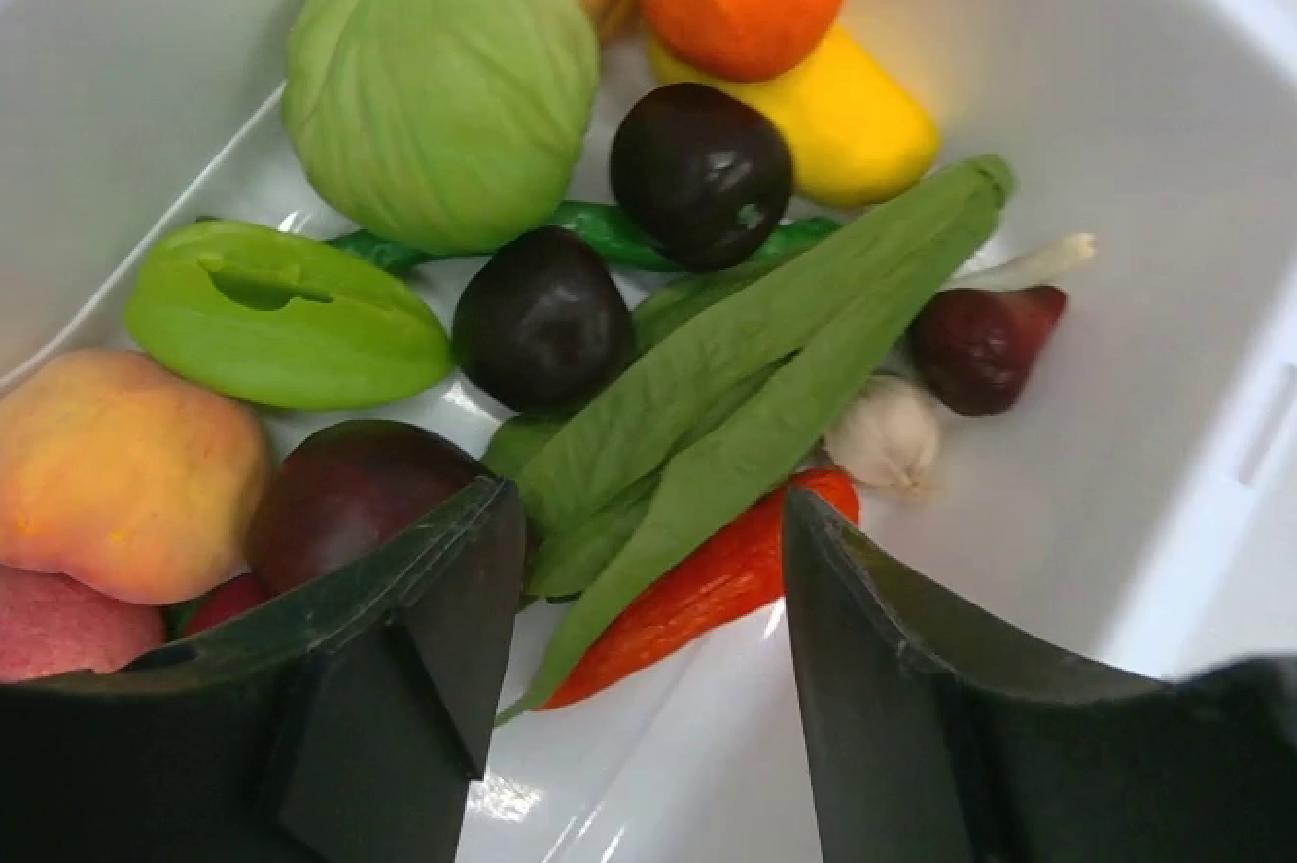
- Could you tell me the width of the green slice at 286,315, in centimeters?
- I'd say 5.6 centimeters.
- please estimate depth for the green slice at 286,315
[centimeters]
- Somewhere near 26.2 centimeters.
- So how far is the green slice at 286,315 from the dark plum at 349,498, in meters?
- roughly 0.063 meters
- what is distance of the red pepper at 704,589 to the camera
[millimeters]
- Approximately 310 millimeters.
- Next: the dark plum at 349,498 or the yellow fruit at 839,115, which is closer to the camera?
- The dark plum is closest.
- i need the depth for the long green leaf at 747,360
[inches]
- It's 11.4 inches away.
